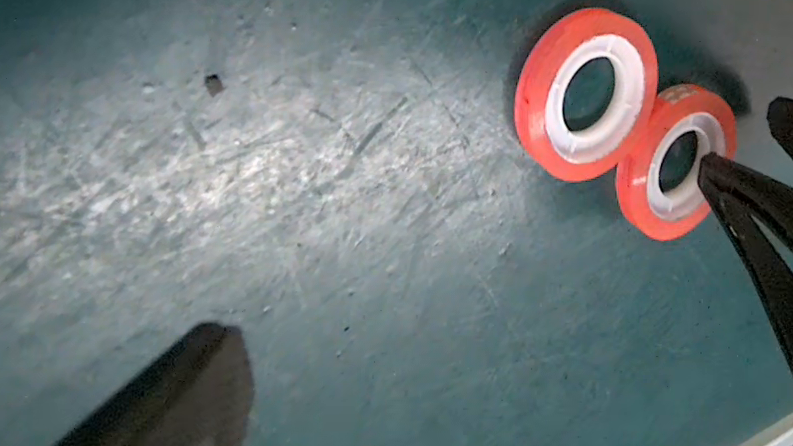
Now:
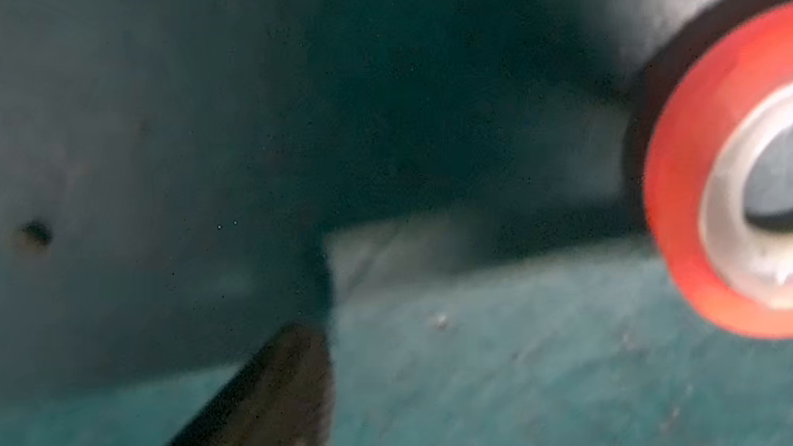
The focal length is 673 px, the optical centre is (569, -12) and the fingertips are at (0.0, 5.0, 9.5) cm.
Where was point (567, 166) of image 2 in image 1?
[491, 81]
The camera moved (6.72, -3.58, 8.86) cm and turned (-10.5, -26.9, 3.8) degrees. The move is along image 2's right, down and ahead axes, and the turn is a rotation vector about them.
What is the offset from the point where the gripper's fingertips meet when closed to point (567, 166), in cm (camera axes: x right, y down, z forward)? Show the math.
Same point in image 1: (491, 81)
Lens distortion: small
With the camera's turn undone = (491, 81) rotated by (10.5, 26.9, -3.8) degrees = (820, -49)
Parallax in x = 820 - 567 = 253 px
Pixels from centre = 820 - 569 = 251 px
Depth = (focal length × move right - pixels from centre × move ahead) / parallax = (673 × 6.72 - 251 × 8.86) / 253 = (4522.56 - 2223.86) / 253 = 2298.7 / 253 = 9.1 cm
Right of the camera ≈ 0.0 cm
Down from the camera ≈ 2.2 cm
From the fingertips = (right, down, depth) - fingertips = (0.0, 2.2, 9.1) - (0.0, 5.0, 9.5) = (0.0, -2.8, -0.4) cm
Between the fingers? no
